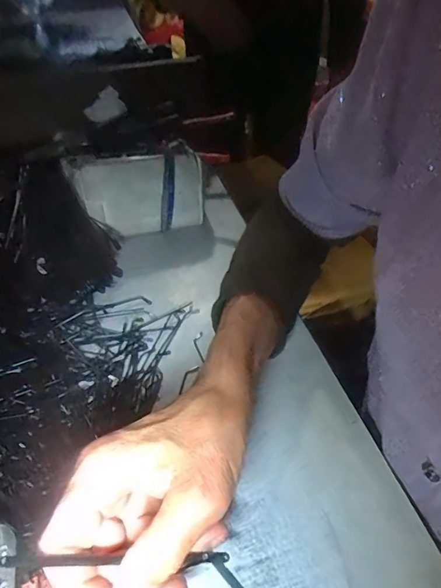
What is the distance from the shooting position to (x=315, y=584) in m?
0.23

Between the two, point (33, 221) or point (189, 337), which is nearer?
point (189, 337)

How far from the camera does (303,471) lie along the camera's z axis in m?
0.28

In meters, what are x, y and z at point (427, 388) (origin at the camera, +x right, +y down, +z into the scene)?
(0.106, 0.049, 0.229)

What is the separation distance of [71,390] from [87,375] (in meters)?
0.01

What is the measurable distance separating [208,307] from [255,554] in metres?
0.20

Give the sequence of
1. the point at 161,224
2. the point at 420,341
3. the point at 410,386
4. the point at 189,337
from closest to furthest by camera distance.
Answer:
the point at 420,341
the point at 410,386
the point at 189,337
the point at 161,224

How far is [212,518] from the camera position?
0.19 metres

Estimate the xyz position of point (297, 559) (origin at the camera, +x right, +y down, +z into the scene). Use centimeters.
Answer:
(4.2, 14.5, 24.4)

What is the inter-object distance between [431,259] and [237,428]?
0.397ft

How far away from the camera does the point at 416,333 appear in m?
0.22

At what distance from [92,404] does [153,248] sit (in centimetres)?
18.5

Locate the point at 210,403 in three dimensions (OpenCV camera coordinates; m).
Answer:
(-0.005, 0.055, 0.222)

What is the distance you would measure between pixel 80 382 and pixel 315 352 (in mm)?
176

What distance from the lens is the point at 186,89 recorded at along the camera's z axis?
55.5 centimetres

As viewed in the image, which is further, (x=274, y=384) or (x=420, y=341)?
(x=274, y=384)

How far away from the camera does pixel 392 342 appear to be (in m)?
0.25

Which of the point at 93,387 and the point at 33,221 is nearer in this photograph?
the point at 93,387

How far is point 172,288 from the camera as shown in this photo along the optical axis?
1.343ft

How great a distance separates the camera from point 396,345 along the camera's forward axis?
24.4cm

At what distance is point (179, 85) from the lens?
53.8cm

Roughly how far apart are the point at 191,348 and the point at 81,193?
7.34 inches

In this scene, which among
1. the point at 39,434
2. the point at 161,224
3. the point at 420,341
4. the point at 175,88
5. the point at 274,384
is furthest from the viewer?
the point at 175,88
